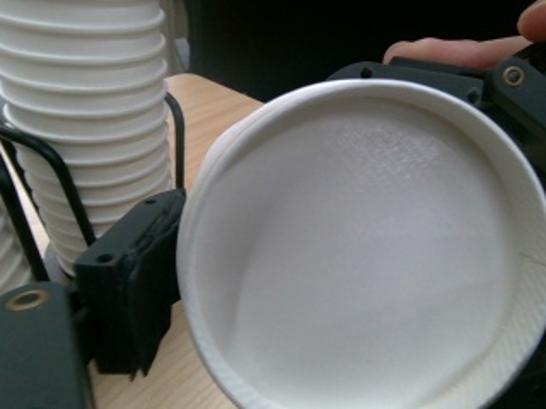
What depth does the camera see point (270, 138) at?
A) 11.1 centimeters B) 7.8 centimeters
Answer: B
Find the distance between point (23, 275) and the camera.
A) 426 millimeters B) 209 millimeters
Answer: B
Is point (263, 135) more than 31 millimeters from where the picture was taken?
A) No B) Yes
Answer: B
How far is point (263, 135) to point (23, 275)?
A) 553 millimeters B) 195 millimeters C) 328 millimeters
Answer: B
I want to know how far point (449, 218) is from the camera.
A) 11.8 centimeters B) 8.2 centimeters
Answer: B
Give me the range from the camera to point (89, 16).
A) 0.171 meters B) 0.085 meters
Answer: A
